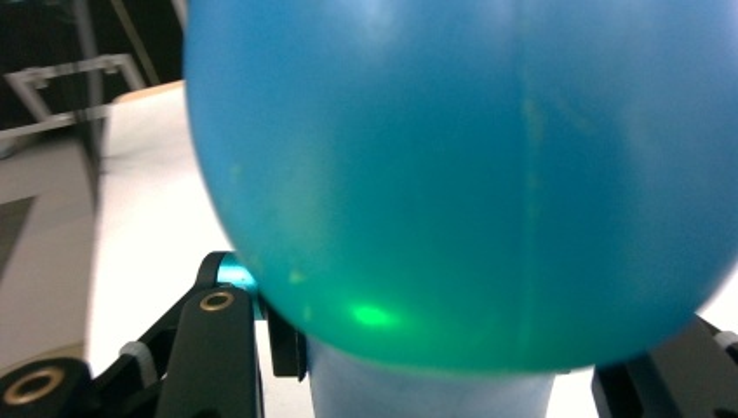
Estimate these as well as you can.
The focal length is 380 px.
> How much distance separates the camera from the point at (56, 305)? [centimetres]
About 117.2 cm.
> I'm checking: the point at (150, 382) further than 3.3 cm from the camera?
Yes.
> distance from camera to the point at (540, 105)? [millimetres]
About 46 mm.
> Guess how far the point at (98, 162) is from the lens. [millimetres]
About 418 mm.
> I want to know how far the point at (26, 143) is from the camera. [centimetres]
About 200.5 cm.
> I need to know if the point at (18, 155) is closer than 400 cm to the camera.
Yes.
